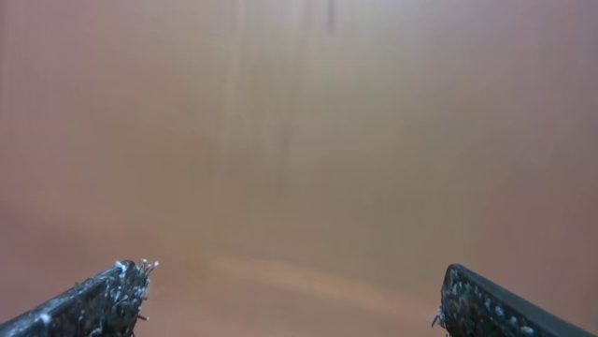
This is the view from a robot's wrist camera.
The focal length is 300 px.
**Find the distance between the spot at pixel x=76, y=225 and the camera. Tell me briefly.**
0.463 m.

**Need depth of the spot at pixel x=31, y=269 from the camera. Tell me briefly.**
About 0.411 m from the camera.

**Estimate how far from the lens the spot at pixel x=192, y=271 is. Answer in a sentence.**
I'd estimate 0.439 m.

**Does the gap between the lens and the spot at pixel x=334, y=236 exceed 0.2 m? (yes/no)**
Yes

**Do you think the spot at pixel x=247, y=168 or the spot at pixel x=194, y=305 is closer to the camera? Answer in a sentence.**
The spot at pixel x=194, y=305 is closer.

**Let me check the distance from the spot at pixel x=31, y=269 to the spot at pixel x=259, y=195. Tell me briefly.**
Best guess: 0.325 m.

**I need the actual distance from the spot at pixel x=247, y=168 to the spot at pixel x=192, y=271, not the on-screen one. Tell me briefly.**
About 0.169 m apart.

